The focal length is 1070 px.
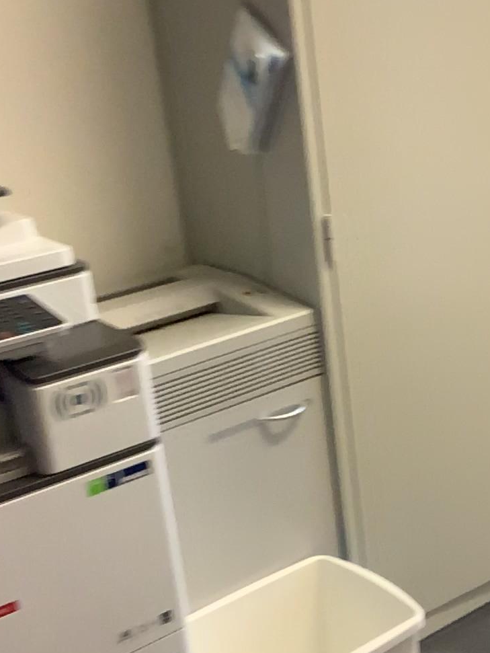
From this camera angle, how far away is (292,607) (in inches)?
83.1

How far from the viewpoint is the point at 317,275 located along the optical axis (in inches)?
80.1

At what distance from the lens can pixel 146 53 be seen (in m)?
2.26

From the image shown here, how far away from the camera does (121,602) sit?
5.48ft

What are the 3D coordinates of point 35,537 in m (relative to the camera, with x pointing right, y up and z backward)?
(-0.30, -0.30, -1.57)

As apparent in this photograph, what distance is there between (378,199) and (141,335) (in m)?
0.53

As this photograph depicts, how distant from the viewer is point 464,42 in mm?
2083

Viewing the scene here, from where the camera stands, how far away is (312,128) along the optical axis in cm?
196

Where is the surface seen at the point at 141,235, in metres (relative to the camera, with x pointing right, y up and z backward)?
(-0.22, 0.20, -2.35)

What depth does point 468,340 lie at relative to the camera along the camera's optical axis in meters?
2.26

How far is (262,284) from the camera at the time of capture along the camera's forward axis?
86.3 inches

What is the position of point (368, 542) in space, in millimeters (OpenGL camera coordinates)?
(258, -453, -2234)

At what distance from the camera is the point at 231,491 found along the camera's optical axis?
6.64ft
